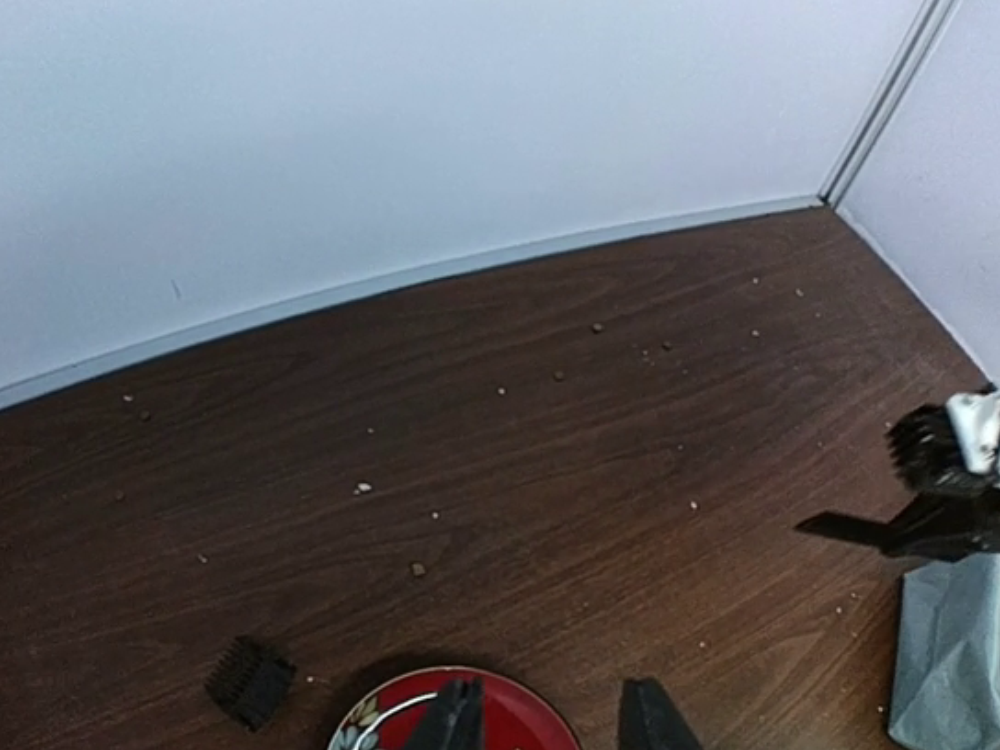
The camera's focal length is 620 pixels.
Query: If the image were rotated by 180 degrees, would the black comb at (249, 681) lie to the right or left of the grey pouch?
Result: Right
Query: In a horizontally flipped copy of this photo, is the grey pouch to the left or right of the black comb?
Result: Left
